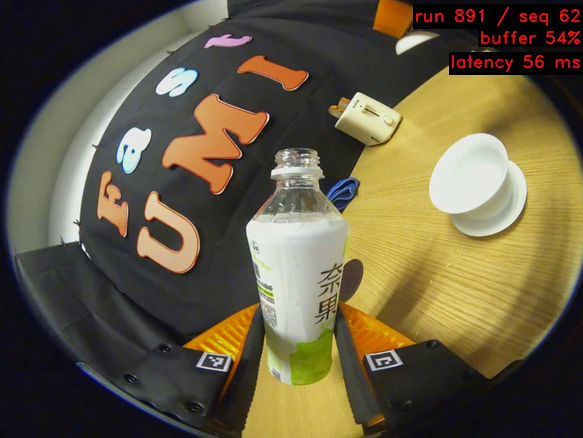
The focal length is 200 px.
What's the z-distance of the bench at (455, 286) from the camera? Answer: 11.5 centimetres
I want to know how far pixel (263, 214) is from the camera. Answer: 9.8 centimetres
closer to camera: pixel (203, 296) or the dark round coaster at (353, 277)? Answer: The dark round coaster at (353, 277)
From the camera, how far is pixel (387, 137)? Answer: 46.9 centimetres
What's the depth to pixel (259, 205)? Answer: 64.9 centimetres
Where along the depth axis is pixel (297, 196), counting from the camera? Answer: 9.9 centimetres
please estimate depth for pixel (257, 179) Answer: 64.3 centimetres
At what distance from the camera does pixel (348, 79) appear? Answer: 51.1 centimetres
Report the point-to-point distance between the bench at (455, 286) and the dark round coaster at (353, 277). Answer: 19.5 centimetres
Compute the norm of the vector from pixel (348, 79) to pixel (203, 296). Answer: 109.8 centimetres
